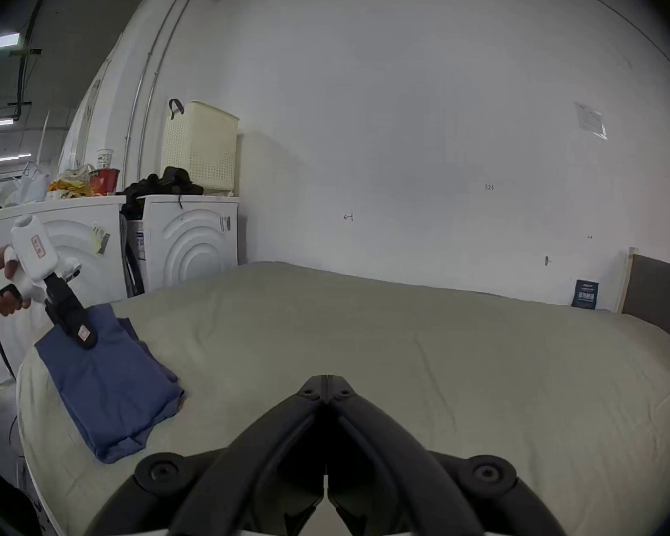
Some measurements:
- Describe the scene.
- A large surface covered in pale green fabric stands in front of a white wall, with a folded blue cloth near its left edge. A hand holding a white and black gripper device reaches in from the left, and another black gripper shows at the bottom. Behind are white appliances with a cream basket and other items on top.
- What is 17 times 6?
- 17 times 6 is 102.
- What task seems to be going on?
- Folding or handling a blue cloth
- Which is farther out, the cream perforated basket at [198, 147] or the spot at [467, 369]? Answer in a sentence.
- Of the cream perforated basket at [198, 147] and the spot at [467, 369], the one sitting further away is the cream perforated basket at [198, 147].
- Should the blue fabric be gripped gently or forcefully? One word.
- Gently
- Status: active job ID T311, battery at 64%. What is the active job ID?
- T311
